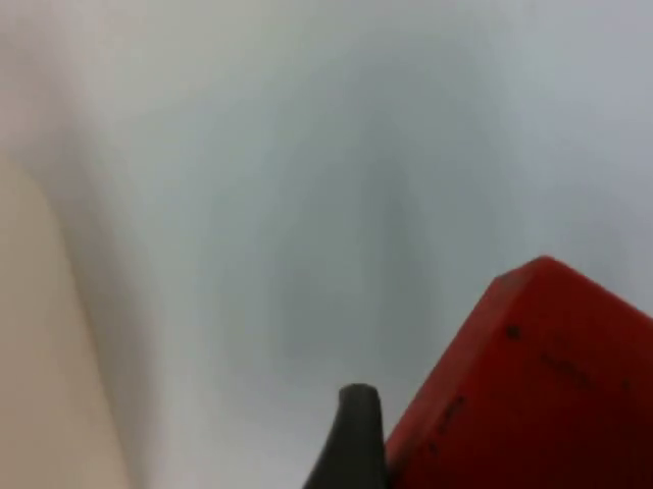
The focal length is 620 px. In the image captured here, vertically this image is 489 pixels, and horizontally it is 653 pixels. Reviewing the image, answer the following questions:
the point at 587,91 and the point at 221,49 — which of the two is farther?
the point at 221,49

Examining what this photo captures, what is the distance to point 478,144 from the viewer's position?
0.244 meters

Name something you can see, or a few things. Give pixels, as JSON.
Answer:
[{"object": "block", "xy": [531, 387]}]

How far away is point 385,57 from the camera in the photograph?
25.5 centimetres

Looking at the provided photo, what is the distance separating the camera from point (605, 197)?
9.24 inches

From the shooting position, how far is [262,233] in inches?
9.73

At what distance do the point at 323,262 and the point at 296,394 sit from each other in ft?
0.169

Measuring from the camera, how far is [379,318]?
23.6 cm

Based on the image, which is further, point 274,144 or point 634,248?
point 274,144

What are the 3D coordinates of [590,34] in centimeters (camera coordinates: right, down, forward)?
(10.4, -9.0, 24.7)

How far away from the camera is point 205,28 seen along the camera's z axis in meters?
0.266

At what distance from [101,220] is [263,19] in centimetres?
10.8

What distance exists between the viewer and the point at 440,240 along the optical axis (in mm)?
239

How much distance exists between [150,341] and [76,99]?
11.0cm

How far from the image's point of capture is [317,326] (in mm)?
238

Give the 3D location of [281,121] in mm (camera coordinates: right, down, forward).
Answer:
(-18, -58, 255)

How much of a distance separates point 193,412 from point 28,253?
8.4cm
